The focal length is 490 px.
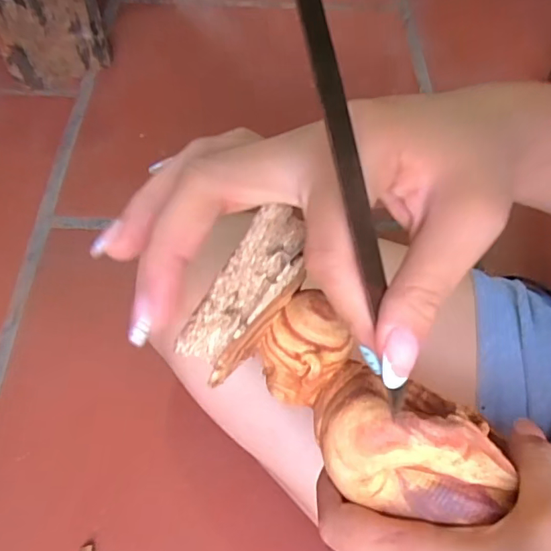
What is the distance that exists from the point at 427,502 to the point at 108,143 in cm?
64.5

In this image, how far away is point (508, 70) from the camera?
0.970m

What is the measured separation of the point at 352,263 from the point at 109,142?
2.053 feet

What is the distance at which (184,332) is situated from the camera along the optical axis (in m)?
0.193

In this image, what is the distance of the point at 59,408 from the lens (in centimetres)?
46.9

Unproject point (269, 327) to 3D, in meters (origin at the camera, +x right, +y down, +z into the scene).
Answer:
(-0.003, 0.023, 0.213)

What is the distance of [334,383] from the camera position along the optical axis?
0.209m

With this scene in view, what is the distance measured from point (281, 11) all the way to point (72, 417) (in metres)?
0.770

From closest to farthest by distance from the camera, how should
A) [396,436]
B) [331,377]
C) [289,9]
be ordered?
[396,436] < [331,377] < [289,9]

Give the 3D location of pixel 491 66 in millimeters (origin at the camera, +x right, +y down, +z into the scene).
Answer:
(423, -406, 967)

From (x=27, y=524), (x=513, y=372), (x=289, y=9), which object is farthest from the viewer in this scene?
(x=289, y=9)

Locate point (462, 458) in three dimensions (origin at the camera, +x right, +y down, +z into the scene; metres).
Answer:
(0.074, 0.073, 0.188)

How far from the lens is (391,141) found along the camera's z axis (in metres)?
0.159

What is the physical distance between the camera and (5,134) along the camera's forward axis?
71.1 centimetres

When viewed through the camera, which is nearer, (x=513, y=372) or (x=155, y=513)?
(x=513, y=372)

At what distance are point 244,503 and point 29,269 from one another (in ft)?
1.189

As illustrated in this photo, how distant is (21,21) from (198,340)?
2.230 feet

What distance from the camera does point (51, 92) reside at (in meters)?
0.771

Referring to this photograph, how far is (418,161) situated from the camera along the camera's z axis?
16.1 centimetres

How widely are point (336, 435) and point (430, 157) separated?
0.369 ft

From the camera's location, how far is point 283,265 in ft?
0.644

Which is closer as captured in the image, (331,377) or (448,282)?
(448,282)

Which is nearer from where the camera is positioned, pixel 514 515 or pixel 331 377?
pixel 514 515
